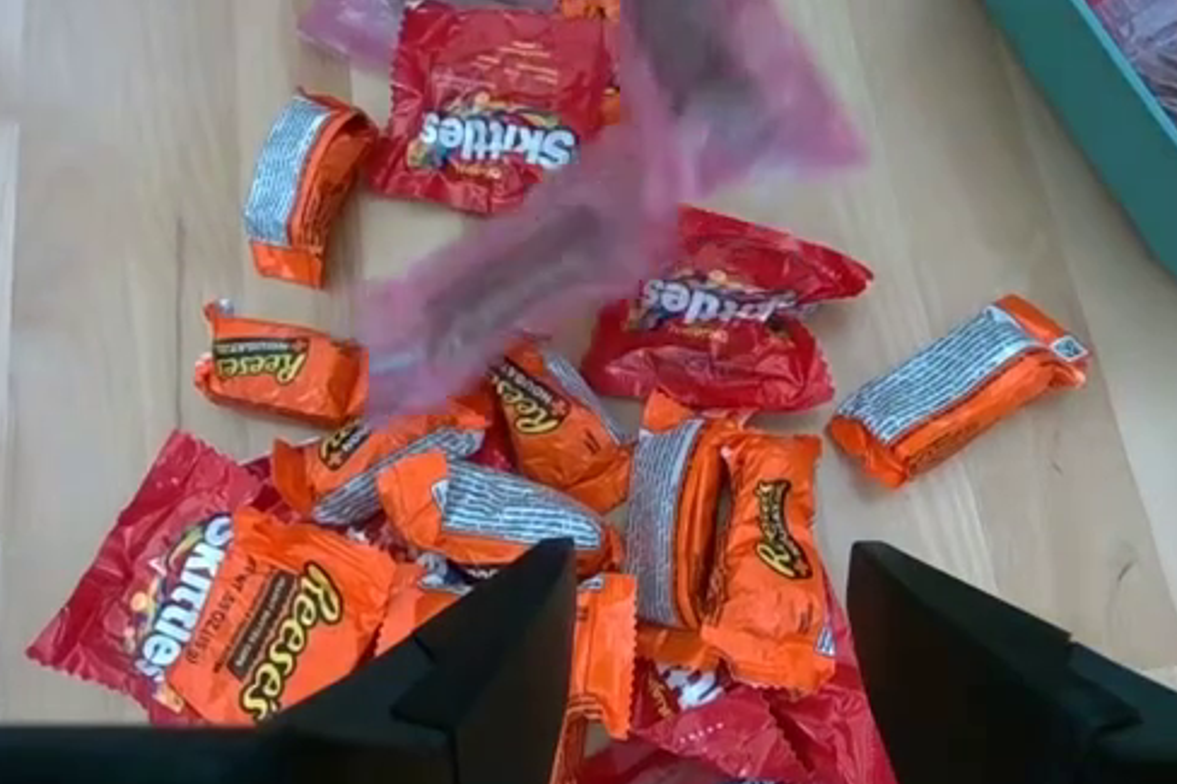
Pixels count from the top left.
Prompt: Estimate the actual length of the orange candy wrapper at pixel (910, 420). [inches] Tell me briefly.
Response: End to end, the orange candy wrapper at pixel (910, 420) spans about 3.0 in.

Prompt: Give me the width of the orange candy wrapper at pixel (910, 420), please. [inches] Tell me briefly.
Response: The orange candy wrapper at pixel (910, 420) measures 1.2 in across.

